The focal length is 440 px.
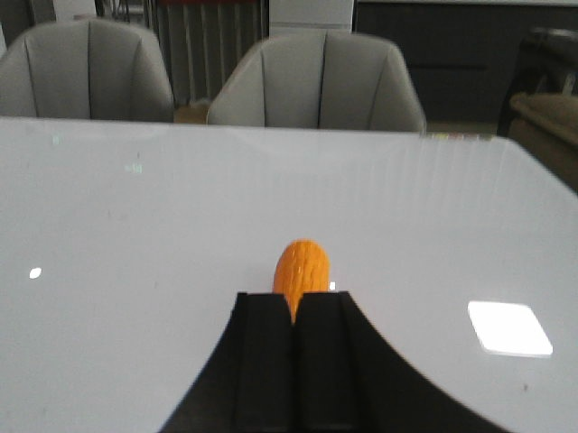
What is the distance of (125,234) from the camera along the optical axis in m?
0.516

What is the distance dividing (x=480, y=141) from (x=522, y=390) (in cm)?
62.2

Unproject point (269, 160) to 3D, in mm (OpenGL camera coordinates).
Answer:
(-28, 77, -744)

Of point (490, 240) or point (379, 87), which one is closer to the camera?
point (490, 240)

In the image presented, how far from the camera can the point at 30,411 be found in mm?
304

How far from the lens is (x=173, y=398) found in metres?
0.316

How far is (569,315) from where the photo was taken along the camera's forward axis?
15.89 inches

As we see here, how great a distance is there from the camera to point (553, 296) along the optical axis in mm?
429

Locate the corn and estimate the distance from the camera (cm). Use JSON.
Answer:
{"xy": [302, 263], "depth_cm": 38.9}

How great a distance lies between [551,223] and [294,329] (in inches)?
22.17

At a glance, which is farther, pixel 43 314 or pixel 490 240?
pixel 490 240

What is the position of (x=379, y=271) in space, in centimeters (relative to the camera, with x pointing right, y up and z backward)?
(9.6, -6.7, -45.9)

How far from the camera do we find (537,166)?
74.6 centimetres

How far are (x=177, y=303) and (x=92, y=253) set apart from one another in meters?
0.135

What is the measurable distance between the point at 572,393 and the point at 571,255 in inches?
8.49

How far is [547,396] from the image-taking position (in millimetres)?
324

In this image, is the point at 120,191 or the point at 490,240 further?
the point at 120,191

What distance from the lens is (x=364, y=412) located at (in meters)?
0.079
